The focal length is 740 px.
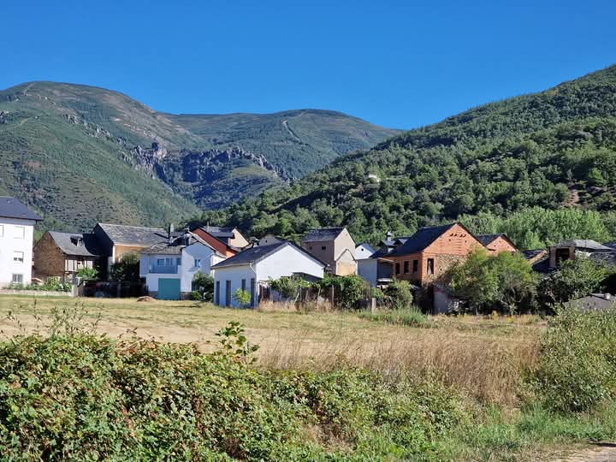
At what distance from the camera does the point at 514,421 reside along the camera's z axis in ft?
39.8

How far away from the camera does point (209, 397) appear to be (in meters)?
8.67

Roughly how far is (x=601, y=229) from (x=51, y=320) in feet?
230

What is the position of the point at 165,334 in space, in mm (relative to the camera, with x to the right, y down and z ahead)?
(-4749, 3437, 24625)

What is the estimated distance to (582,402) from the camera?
43.2 ft

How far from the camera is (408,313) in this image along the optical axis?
114 feet

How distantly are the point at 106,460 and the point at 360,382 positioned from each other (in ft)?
17.2

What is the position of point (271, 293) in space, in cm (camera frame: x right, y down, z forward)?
(-234, 405, 4762)

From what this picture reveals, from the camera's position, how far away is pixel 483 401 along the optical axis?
13141 millimetres

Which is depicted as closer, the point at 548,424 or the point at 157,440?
the point at 157,440

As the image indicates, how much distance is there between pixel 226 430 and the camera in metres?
8.65

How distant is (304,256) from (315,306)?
30.5 ft

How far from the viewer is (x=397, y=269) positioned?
6053 cm

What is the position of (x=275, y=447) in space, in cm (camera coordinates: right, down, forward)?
(-39, 256, 873)

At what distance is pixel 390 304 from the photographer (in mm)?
45656

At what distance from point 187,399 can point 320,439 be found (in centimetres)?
241

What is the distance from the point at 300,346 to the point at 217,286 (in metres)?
43.1

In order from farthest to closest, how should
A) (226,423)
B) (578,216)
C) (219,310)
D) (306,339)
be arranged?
(578,216)
(219,310)
(306,339)
(226,423)

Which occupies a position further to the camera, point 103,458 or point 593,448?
point 593,448

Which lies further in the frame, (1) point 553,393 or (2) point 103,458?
(1) point 553,393

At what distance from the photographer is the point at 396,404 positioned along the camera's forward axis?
11.4 metres

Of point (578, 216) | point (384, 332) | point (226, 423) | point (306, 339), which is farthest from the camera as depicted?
point (578, 216)

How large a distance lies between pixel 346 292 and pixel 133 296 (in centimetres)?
3297
